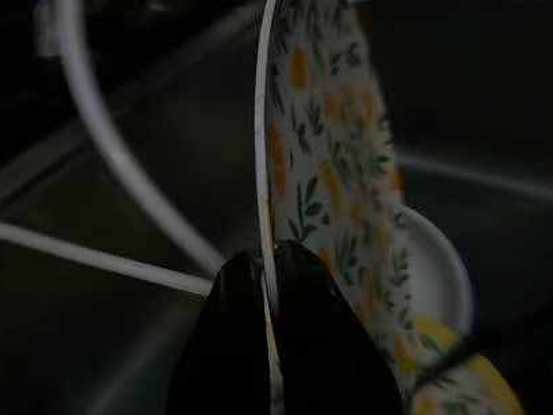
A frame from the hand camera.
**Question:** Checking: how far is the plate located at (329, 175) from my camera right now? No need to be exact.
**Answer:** The plate located at (329, 175) has a depth from the camera of 18 cm.

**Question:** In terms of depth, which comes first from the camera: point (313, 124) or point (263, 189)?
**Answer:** Looking at point (313, 124) and point (263, 189), what sits nearer the lens is point (263, 189).

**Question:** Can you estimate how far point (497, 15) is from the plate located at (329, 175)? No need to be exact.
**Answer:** The segment joining the plate located at (329, 175) and point (497, 15) has a length of 37 cm.

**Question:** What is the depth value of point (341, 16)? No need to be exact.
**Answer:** Point (341, 16) has a depth from the camera of 21 cm.

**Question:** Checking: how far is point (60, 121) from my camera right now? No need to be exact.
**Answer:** By my estimate, point (60, 121) is 37 cm from the camera.

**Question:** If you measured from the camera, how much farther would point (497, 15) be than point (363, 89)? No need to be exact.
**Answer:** Taking point (363, 89) as the reference, point (497, 15) is farther away by 24 cm.

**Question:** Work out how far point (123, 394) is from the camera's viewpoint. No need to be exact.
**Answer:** The picture puts point (123, 394) at a depth of 42 cm.

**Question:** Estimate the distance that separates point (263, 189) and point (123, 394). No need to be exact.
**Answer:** The distance separating point (263, 189) and point (123, 394) is roughly 36 cm.

